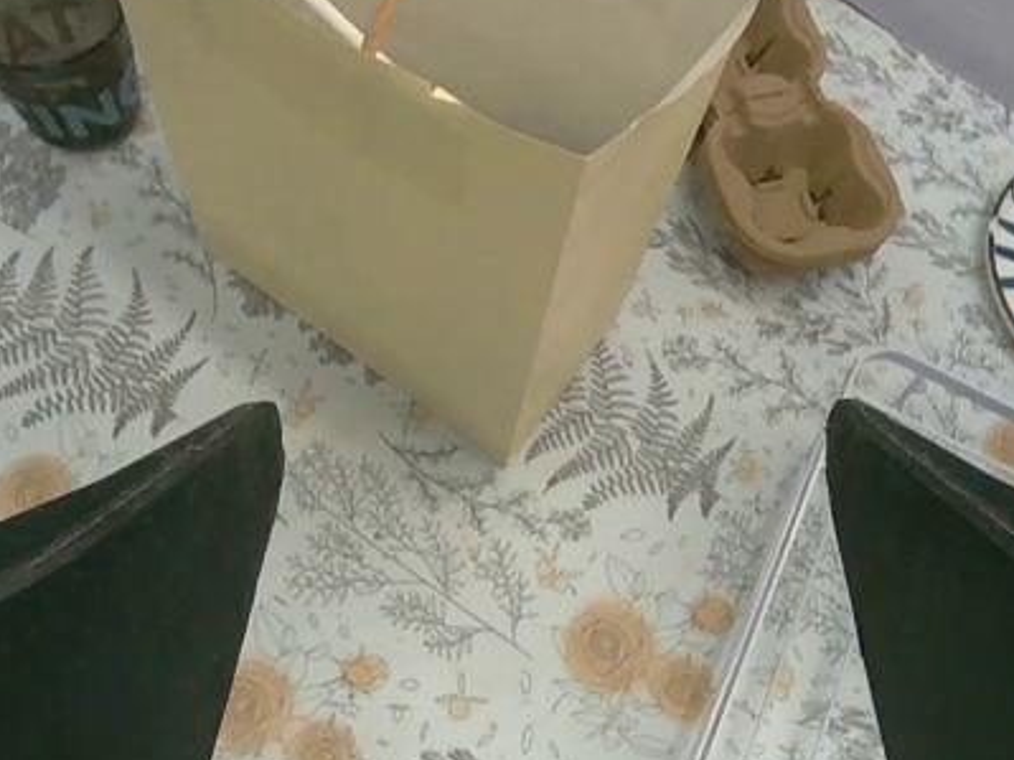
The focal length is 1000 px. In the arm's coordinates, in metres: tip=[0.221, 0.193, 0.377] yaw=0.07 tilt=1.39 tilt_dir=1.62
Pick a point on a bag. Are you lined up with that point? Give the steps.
Bag: at (433, 148)
Going straight down, the gripper lands at: (459, 723)
Gap right in the image ≈ -0.025 m
Gap up in the image ≈ 0.139 m
Image right, in the arm's axes = (cos(yaw), sin(yaw)) = (cos(0.07), sin(0.07)) = (0.998, 0.070)
Image up, in the arm's axes = (-sin(yaw), cos(yaw)) = (-0.070, 0.998)
Move = gap right × image right + gap up × image up = -0.025 × (0.998, 0.070) + 0.139 × (-0.070, 0.998) = (-0.035, 0.137) m
Goal = tip + move = (0.221, 0.193) + (-0.035, 0.137) = (0.186, 0.330) m
Length of the move = √((-0.035)² + 0.137²) = 0.141 m
Lined up (within 0.02 m)? 0.141 ≥ 0.02, so no
